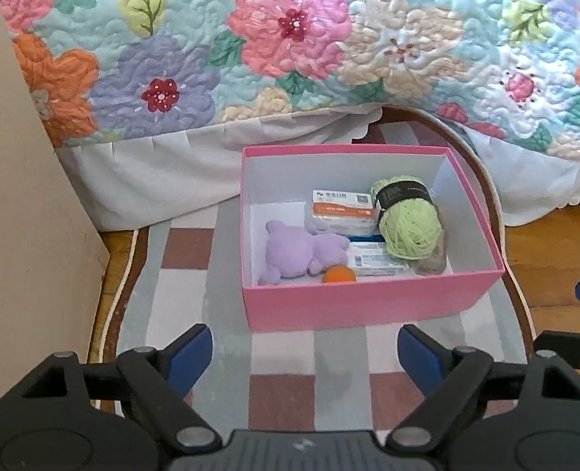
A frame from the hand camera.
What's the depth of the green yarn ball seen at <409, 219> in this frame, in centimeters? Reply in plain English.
From where the picture was taken, the green yarn ball seen at <409, 219> is about 41.0 centimeters away.
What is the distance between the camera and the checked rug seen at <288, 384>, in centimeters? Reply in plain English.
The checked rug seen at <288, 384> sits 37.6 centimeters from the camera.
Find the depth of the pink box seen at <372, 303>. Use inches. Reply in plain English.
From the lens, the pink box seen at <372, 303> is about 14.5 inches away.
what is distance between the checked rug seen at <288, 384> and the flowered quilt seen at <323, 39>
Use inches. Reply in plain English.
The 3D distance between the checked rug seen at <288, 384> and the flowered quilt seen at <323, 39> comes to 15.5 inches.
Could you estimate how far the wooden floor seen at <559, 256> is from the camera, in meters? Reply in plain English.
The camera sees the wooden floor seen at <559, 256> at a depth of 0.501 meters.
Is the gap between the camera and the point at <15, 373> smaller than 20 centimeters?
No.
